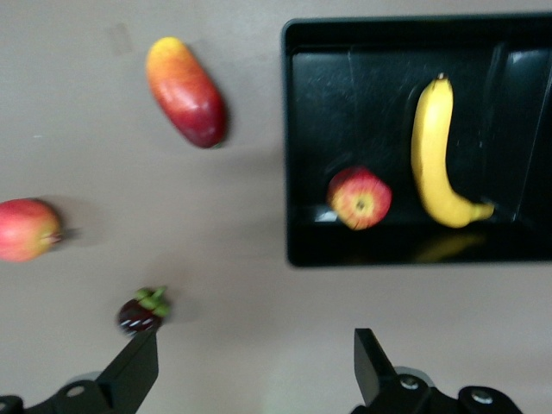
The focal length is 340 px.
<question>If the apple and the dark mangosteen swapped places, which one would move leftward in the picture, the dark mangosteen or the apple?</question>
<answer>the apple</answer>
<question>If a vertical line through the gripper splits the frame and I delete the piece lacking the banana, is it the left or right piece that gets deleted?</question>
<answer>left</answer>
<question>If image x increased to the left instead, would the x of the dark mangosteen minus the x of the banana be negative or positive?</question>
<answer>positive</answer>
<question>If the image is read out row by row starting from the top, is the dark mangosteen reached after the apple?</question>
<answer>yes</answer>
